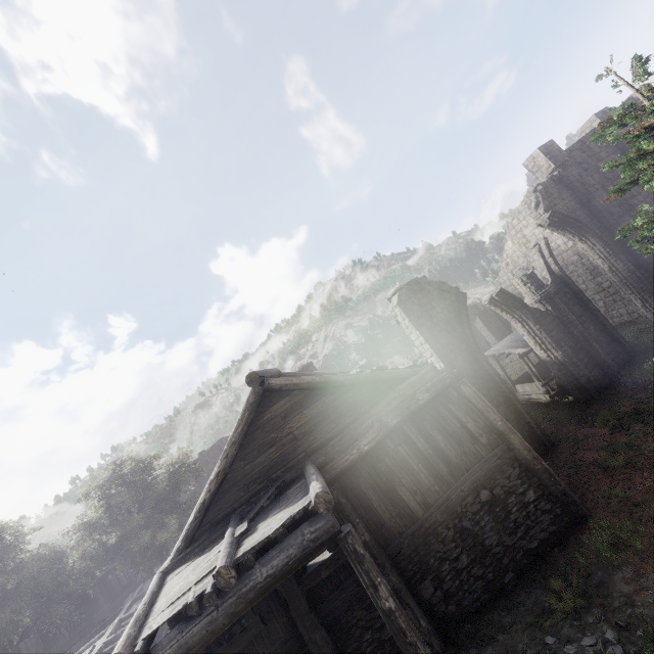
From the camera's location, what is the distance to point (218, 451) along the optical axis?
65500 millimetres

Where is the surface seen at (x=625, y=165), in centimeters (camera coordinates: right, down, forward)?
(752, -407, 823)

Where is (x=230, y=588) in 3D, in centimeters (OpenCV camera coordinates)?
(-184, 497, 623)

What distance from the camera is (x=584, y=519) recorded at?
27.7ft

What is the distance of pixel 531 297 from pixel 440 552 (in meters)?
12.2

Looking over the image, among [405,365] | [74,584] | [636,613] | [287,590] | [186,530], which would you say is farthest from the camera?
[74,584]

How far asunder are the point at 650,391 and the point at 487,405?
7.72 metres

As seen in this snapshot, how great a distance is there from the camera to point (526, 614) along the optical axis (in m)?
7.12

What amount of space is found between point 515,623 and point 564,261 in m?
21.8

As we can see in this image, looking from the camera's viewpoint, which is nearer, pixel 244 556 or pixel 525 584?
pixel 244 556

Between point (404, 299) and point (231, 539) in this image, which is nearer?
point (231, 539)

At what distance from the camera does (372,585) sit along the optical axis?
6.18 metres

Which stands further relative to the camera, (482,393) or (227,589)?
(482,393)

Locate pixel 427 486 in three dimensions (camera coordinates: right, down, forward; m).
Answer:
(2.68, 4.26, 8.72)

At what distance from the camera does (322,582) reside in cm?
807

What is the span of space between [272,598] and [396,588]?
3.02m

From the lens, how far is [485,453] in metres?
8.99

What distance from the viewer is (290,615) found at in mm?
7734

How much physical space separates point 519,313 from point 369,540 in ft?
38.5

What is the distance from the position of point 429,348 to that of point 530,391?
341 inches

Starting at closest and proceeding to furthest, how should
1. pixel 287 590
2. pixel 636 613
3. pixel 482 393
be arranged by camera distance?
pixel 636 613 < pixel 287 590 < pixel 482 393

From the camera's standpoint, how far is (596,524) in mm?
7598

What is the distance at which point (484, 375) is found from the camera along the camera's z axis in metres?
13.0
